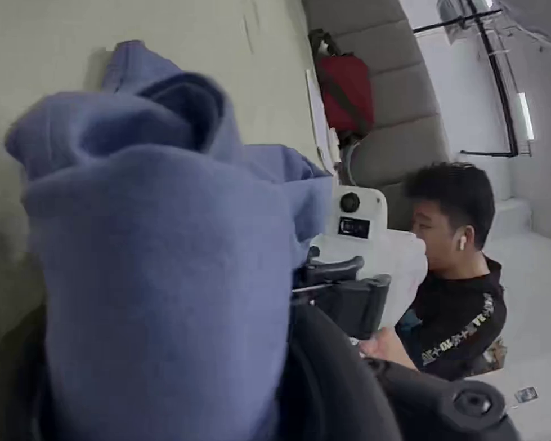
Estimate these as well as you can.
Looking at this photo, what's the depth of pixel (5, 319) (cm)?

6

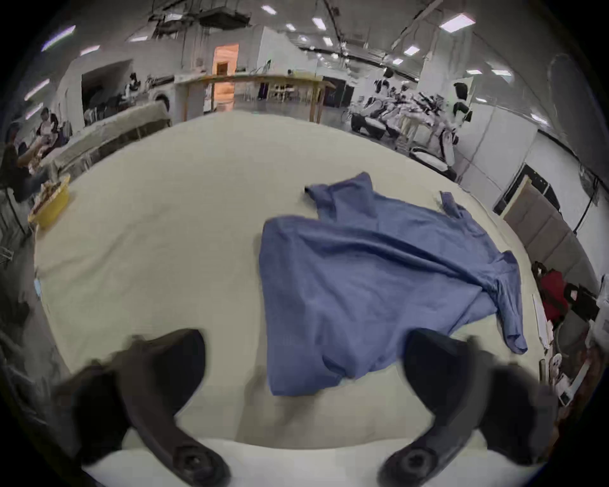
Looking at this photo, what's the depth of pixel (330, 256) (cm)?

21

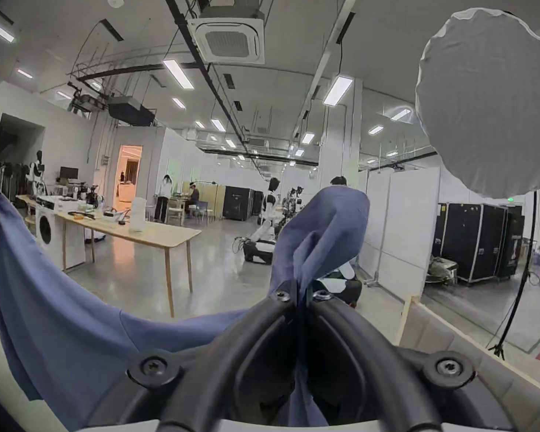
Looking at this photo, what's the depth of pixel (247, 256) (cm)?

377

